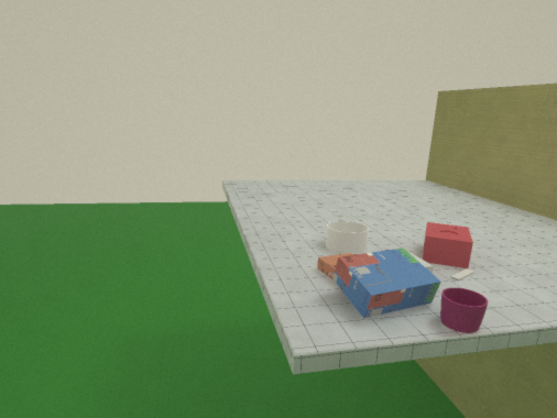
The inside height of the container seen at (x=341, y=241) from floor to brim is 41 millimeters.
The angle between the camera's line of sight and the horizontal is 14 degrees.
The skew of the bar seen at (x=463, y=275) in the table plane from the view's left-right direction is 39 degrees.
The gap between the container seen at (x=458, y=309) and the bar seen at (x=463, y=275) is 135 millimeters.
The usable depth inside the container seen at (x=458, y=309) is 37 millimeters.
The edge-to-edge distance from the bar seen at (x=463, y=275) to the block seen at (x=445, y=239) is 12 millimeters.
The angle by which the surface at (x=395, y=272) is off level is 15 degrees.
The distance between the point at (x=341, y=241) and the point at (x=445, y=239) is 204 millimeters.
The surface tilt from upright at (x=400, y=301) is 15 degrees.
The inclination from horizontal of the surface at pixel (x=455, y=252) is 90 degrees.
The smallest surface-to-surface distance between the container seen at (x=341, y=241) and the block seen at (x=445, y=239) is 118 millimeters.
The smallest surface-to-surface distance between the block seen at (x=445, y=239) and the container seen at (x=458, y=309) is 206 millimeters.
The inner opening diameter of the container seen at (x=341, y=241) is 88 millimeters.
